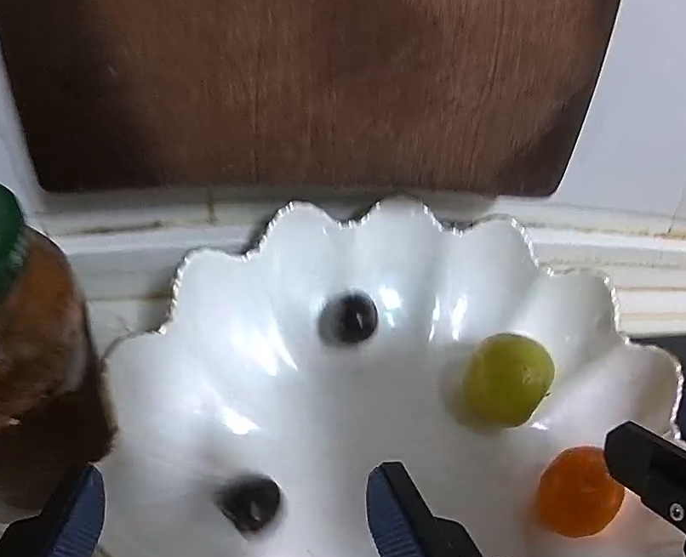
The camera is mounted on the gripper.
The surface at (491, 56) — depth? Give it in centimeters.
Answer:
20.9 centimeters
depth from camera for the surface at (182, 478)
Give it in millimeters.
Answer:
211 millimeters
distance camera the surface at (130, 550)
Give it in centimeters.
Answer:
16.0 centimeters
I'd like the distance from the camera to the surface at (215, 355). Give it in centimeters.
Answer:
24.3 centimeters
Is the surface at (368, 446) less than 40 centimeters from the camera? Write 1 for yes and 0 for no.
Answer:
1
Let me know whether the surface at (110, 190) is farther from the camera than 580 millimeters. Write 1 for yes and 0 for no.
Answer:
0
